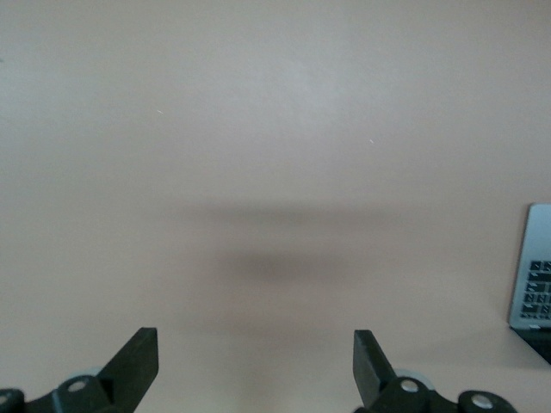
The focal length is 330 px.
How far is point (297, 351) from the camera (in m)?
0.587
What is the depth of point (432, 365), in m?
0.578
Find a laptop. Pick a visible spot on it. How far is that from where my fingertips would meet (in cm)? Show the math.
Where the fingertips would meet: pixel (257, 336), depth ≈ 16.4 cm
Laptop: pixel (530, 305), depth ≈ 54.2 cm
Forward = object depth − fingertip depth = 54.2 − 16.4 = 37.8 cm
Right of the fingertips ≈ 42.4 cm
Down from the fingertips ≈ 9.3 cm
Straight-line distance = √(forward² + right² + down²) = √(37.8² + 42.4² + 9.3²) = 57.6 cm
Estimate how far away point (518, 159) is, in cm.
50.1
